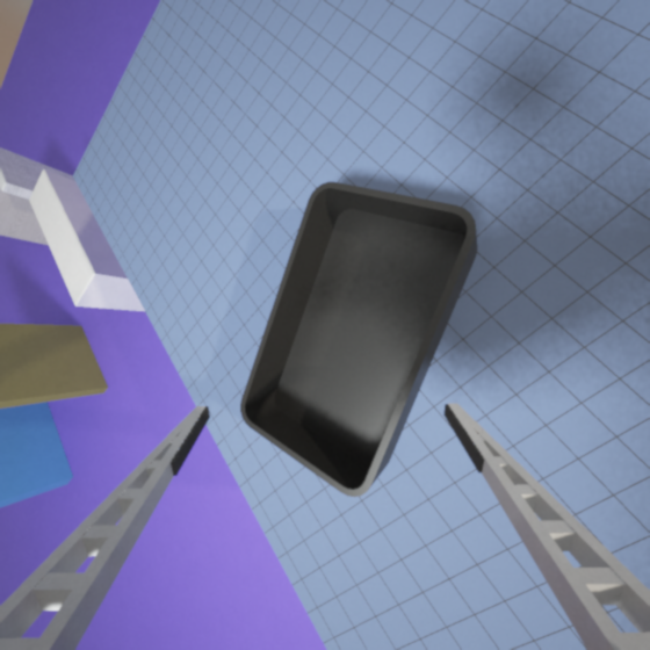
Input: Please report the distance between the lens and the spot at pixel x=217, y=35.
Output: approximately 28.0 centimetres
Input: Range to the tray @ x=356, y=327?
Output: approximately 20.4 centimetres
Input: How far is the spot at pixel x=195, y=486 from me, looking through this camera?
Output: approximately 158.9 centimetres
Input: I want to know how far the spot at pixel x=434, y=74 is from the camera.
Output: approximately 19.0 centimetres
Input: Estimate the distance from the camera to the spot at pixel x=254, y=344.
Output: approximately 24.7 centimetres
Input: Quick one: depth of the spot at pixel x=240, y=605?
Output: approximately 142.6 centimetres
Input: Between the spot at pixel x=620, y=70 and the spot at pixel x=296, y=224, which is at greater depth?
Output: the spot at pixel x=296, y=224
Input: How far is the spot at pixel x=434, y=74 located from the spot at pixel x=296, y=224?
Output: approximately 12.6 centimetres
